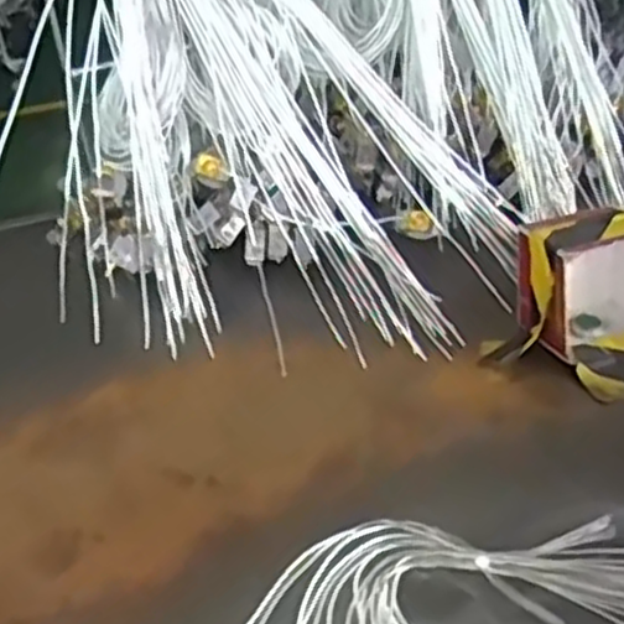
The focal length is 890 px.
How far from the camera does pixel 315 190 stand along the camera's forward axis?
34.51 inches

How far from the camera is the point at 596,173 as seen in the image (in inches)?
38.84

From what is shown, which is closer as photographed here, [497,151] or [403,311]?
[403,311]

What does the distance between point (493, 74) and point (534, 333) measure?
321mm

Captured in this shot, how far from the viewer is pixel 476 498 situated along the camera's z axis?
68.3 centimetres

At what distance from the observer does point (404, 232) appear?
41.84 inches

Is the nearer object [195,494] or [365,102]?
[195,494]

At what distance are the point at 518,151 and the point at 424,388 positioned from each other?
338mm

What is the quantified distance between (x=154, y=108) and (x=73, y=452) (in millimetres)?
366

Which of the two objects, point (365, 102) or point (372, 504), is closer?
point (372, 504)

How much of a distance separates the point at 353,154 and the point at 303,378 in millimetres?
372

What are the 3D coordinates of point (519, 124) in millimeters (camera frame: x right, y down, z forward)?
(233, -211, 978)

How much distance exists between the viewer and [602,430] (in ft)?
2.52

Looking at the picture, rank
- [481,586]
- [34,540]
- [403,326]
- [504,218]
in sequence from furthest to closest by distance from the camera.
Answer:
[504,218] > [403,326] > [34,540] > [481,586]

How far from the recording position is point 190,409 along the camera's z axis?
837 millimetres

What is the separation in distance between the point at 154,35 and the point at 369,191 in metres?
0.35

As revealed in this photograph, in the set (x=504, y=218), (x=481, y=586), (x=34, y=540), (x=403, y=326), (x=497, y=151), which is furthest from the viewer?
(x=497, y=151)

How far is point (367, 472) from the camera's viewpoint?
0.71m

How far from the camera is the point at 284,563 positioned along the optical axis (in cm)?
63.5

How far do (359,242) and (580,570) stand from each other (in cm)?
39.2

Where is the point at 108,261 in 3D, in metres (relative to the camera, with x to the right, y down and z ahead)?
(-0.240, -0.060, 1.063)

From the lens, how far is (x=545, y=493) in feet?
2.26

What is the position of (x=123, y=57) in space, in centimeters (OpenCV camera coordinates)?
(-19.6, -26.5, 92.6)
